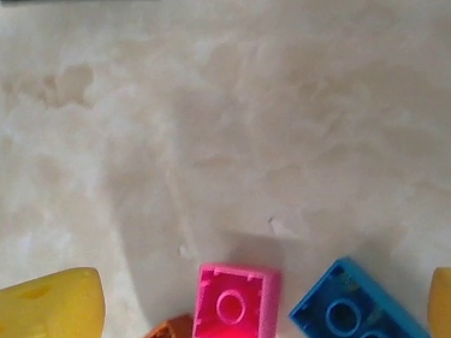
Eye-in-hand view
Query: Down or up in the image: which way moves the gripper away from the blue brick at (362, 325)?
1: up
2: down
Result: 1
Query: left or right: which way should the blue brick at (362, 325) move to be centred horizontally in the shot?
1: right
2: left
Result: 2
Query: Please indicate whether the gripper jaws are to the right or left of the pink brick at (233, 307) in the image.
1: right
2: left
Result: 1
